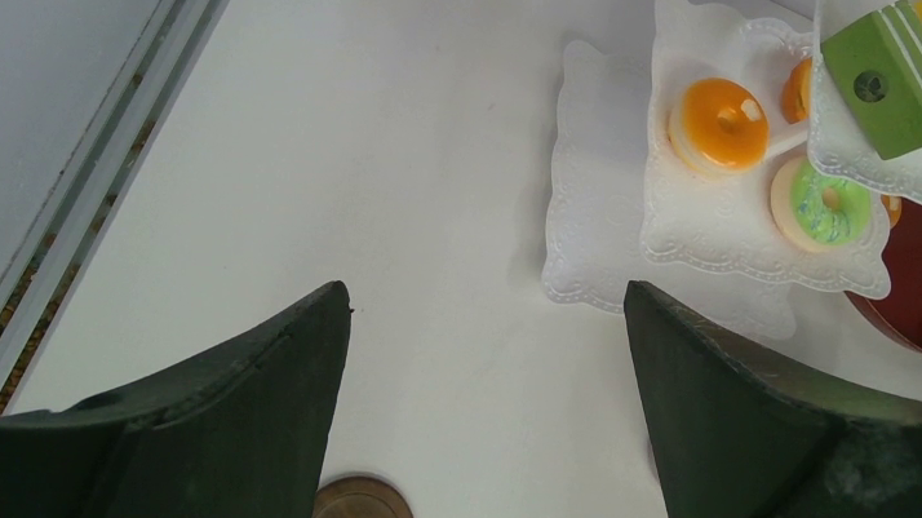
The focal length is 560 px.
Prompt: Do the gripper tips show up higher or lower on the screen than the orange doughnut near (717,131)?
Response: The gripper tips are lower in the photo.

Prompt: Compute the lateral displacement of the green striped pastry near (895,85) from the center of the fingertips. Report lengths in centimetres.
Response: 18.3 cm right, approximately.

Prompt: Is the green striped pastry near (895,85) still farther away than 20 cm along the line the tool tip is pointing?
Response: no

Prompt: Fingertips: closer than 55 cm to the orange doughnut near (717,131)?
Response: yes

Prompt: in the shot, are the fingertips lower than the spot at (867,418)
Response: No.

